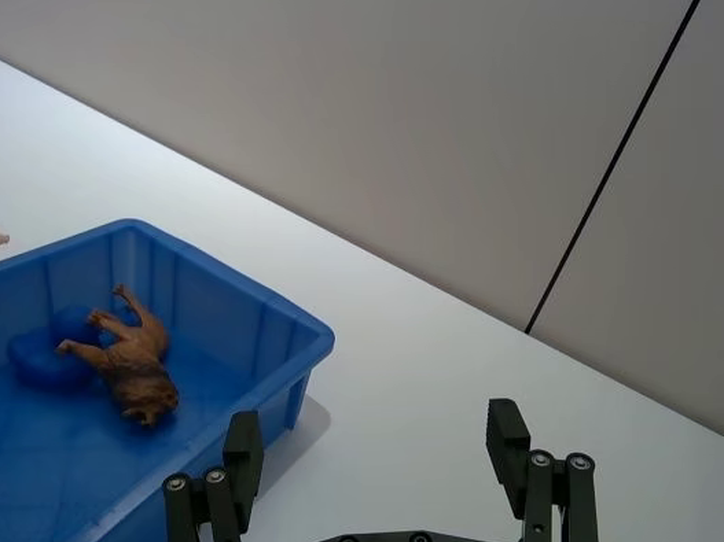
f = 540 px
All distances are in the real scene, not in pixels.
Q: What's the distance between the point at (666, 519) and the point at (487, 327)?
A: about 204 millimetres
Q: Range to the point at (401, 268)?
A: about 562 millimetres
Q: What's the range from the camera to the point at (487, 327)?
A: about 500 millimetres
